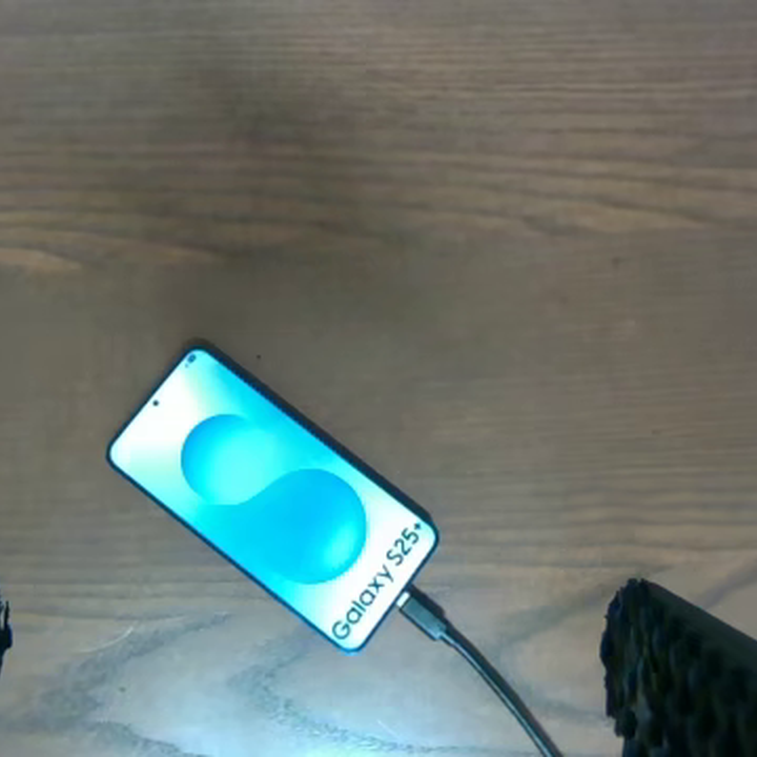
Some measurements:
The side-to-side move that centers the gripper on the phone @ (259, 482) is 0.02 meters left.
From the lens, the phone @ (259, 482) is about 0.33 meters away.
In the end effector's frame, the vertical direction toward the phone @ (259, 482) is down.
